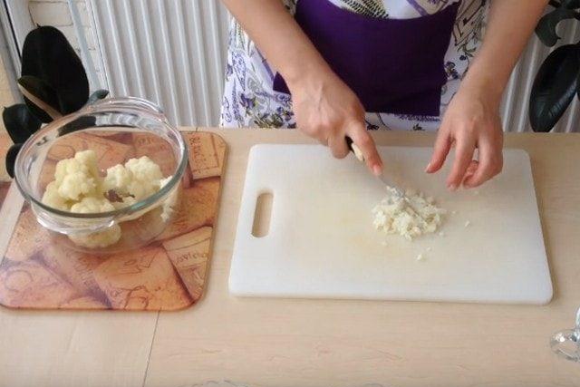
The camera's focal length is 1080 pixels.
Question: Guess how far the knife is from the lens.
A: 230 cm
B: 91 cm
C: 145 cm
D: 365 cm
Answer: C

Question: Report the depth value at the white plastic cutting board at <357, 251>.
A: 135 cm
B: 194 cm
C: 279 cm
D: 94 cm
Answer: A

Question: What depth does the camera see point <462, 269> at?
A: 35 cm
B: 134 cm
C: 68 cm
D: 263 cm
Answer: B

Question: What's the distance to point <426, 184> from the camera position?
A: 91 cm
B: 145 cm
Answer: B

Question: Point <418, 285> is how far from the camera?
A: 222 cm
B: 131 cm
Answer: B

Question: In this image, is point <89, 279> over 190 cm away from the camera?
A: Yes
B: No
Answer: B

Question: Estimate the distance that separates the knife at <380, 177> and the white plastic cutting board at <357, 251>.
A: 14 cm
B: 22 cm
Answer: A

